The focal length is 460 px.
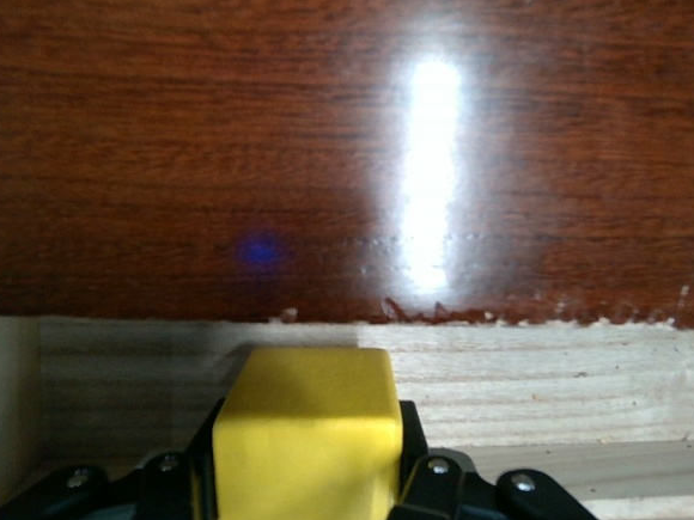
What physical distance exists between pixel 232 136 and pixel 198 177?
1.1 cm

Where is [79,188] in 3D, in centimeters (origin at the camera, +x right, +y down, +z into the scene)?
(-5.2, -1.4, 8.9)

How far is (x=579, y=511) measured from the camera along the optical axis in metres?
0.10

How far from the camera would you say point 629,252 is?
0.10 meters

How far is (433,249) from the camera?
9.8 cm

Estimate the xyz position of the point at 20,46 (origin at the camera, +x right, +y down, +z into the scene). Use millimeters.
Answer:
(-61, -40, 86)

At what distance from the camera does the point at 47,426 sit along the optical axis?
17.9 cm

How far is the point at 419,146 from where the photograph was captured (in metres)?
0.10

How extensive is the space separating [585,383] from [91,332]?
0.21 m

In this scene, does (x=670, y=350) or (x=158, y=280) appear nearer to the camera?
(x=158, y=280)

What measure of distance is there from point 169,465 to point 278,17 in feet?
0.35

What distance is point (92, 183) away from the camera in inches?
3.52

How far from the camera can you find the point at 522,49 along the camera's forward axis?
0.10 m

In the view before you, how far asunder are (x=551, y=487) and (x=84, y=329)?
0.545 ft

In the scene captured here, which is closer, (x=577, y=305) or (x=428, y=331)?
(x=577, y=305)

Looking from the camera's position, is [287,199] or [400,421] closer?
[287,199]

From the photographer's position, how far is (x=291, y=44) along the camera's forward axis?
91 mm
